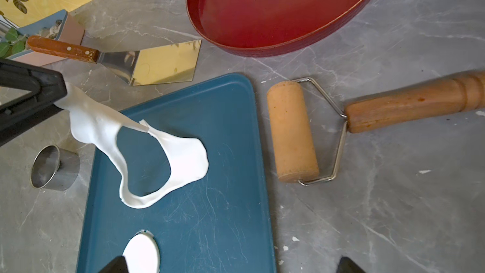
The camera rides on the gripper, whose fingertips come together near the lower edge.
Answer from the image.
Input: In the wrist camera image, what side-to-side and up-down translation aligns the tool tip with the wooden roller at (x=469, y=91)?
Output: right by 19.4 cm / up by 4.4 cm
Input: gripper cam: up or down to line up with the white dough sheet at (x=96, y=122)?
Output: up
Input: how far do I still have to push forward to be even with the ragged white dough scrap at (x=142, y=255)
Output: 12.0 cm
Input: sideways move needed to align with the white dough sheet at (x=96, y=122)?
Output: left by 10.9 cm
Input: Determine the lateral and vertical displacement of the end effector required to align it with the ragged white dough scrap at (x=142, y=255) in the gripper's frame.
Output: left by 10.7 cm / down by 14.7 cm
